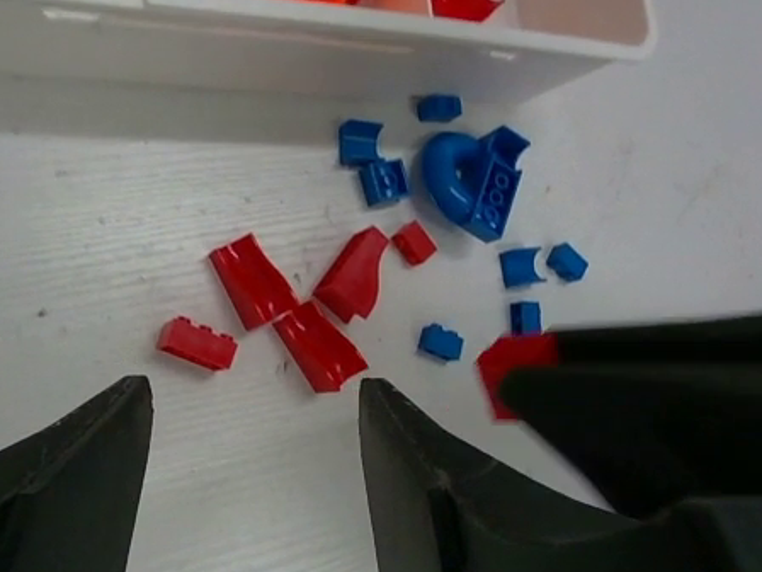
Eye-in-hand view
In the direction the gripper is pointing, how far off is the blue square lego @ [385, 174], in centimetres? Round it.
~13cm

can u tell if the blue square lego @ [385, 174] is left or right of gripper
right

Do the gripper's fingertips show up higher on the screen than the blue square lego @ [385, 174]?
no

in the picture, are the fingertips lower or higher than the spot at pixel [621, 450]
higher

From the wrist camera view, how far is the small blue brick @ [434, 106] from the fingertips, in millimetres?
~181mm

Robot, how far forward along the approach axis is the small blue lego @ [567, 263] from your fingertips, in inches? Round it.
~5in

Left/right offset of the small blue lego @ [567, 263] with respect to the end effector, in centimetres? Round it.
right 13cm

